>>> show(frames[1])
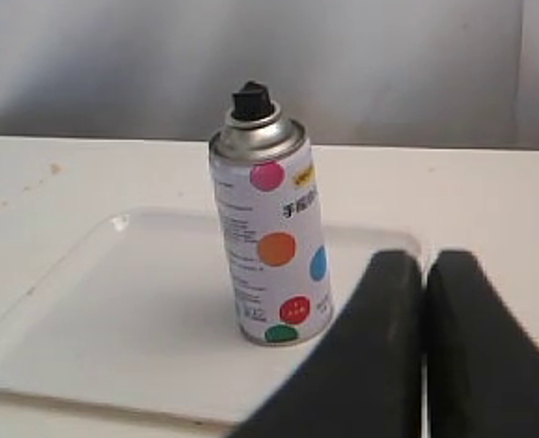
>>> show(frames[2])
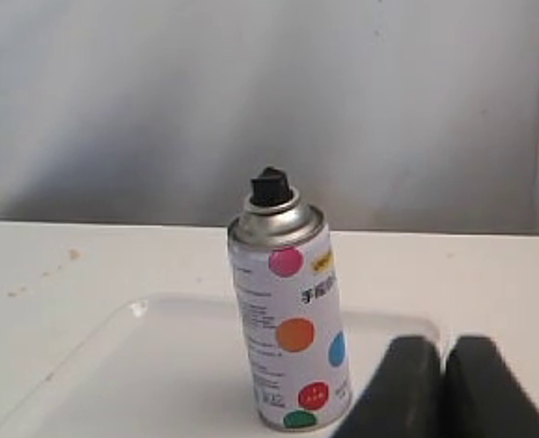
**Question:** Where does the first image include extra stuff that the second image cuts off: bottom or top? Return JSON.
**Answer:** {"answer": "bottom"}

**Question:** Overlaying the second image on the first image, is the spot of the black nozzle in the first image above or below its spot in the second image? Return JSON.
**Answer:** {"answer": "above"}

